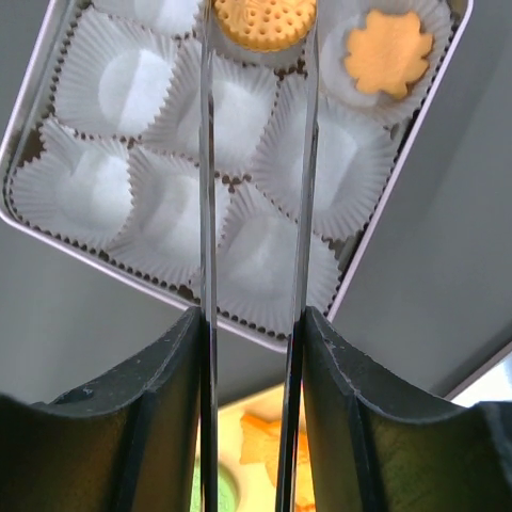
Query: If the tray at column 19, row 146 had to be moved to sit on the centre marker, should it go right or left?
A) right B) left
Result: A
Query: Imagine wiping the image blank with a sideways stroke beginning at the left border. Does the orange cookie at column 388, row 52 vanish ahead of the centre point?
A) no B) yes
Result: A
